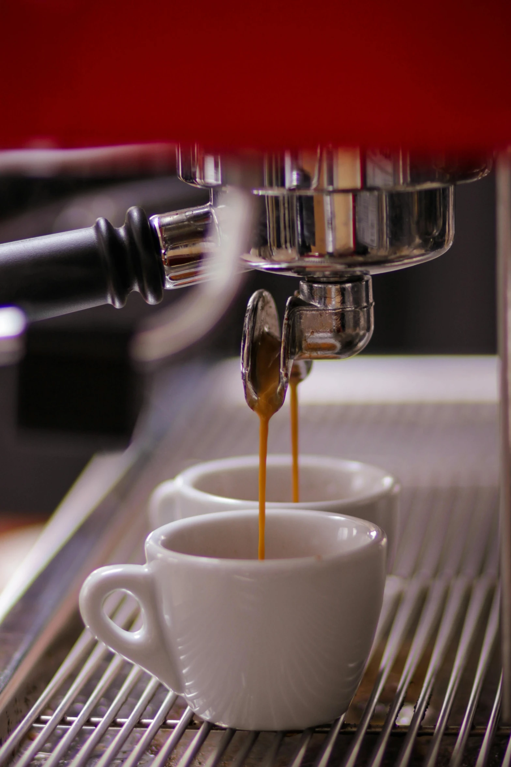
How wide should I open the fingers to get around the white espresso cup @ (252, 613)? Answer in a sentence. The true width of the white espresso cup @ (252, 613) is 2.3 inches.
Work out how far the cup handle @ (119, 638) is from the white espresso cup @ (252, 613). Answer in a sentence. The straight-line distance between the cup handle @ (119, 638) and the white espresso cup @ (252, 613) is 1.7 inches.
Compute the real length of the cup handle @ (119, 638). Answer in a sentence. The object referred to as the cup handle @ (119, 638) is roughly 1.5 inches long.
